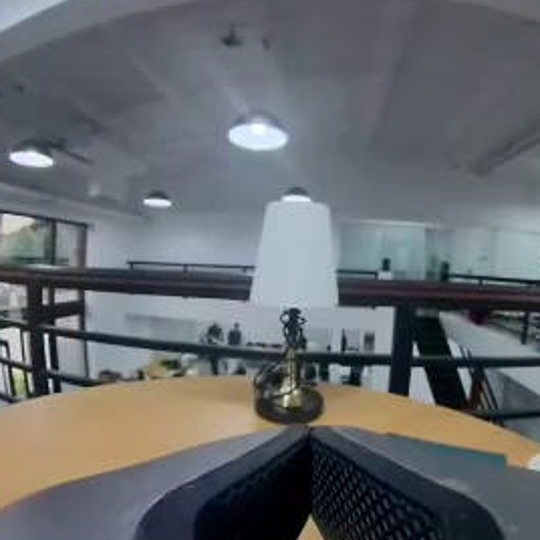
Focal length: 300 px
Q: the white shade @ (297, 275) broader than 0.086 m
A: Yep.
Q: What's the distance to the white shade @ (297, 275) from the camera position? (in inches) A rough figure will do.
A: Around 18 in.
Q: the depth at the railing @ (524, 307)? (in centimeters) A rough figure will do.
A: Around 78 cm.
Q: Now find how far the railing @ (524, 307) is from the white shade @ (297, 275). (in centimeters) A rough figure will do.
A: Around 74 cm.
